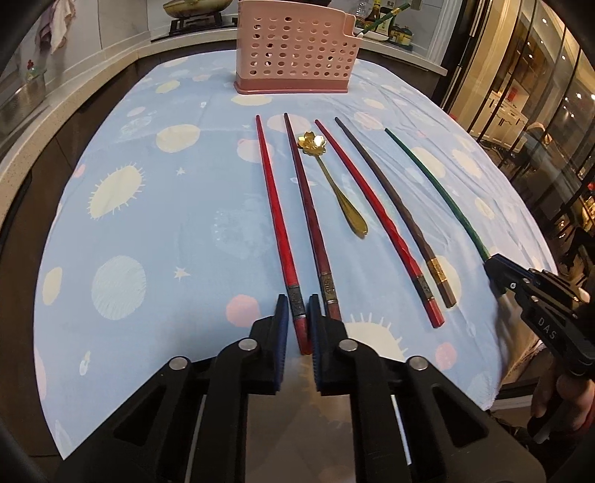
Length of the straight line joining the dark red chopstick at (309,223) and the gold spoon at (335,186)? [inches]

1.9

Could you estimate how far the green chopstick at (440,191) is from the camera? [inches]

8.3

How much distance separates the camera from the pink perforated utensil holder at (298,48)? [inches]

9.2

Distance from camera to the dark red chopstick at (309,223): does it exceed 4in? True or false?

true

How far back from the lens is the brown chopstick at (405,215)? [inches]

7.0

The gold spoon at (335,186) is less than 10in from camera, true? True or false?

true

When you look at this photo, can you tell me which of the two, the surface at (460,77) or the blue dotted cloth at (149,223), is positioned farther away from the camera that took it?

surface at (460,77)

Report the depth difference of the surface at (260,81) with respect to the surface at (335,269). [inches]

4.7

